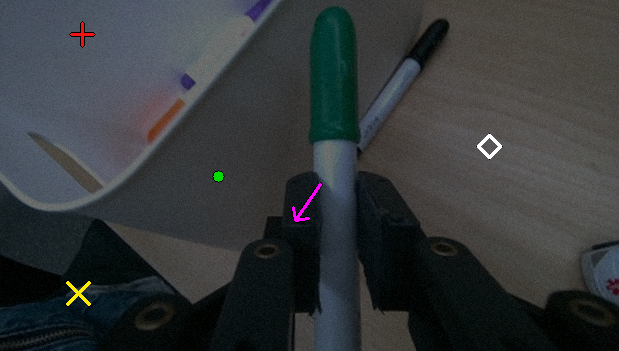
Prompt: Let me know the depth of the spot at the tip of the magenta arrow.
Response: 7.4 cm

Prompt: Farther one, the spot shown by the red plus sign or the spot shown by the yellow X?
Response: The spot shown by the yellow X

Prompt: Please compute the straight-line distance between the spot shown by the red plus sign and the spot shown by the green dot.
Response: 17.5 cm

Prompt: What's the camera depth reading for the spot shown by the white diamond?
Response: 21.7 cm

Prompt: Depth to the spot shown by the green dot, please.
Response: 12.9 cm

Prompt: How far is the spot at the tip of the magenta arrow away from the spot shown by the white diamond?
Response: 19.4 cm

